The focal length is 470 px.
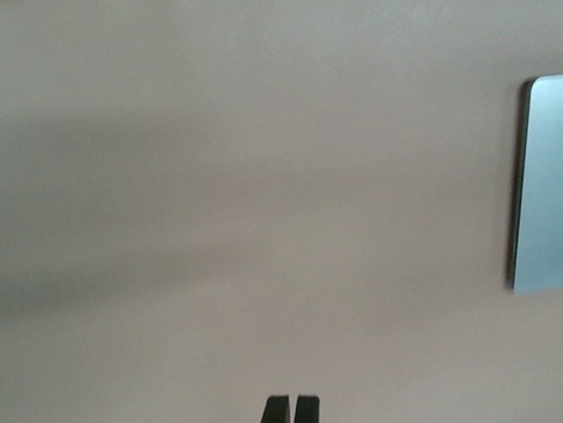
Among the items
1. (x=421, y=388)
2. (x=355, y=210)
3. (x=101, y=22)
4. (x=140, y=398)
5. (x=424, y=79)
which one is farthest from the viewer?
(x=421, y=388)

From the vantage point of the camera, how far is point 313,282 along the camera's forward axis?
421mm

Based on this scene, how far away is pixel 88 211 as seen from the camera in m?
0.375

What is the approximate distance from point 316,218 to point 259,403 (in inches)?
7.94

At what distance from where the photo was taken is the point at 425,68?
1.223 feet

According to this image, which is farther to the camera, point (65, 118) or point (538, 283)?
point (538, 283)

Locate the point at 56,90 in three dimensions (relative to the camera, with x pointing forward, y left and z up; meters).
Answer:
(0.346, 0.156, 0.084)

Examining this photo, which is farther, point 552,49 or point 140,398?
point 140,398

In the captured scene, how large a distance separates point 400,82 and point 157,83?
187 mm

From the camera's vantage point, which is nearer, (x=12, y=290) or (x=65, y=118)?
(x=65, y=118)

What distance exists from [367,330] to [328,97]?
0.225 metres

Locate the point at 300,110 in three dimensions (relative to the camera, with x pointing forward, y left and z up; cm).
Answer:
(37.1, -1.5, 7.8)

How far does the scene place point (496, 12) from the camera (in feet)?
1.201

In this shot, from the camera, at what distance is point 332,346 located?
447 millimetres

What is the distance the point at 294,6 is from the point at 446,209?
0.214 meters

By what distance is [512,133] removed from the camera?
15.77 inches

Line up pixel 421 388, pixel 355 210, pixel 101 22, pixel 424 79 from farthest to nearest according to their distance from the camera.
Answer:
pixel 421 388, pixel 355 210, pixel 424 79, pixel 101 22

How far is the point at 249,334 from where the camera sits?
1.411ft

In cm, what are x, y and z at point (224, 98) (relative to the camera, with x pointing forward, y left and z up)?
(36.1, 4.2, 8.4)

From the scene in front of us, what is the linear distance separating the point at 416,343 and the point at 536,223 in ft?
0.549

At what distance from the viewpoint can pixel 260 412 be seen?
0.461m

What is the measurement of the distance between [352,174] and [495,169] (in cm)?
13.5

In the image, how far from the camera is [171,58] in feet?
1.143
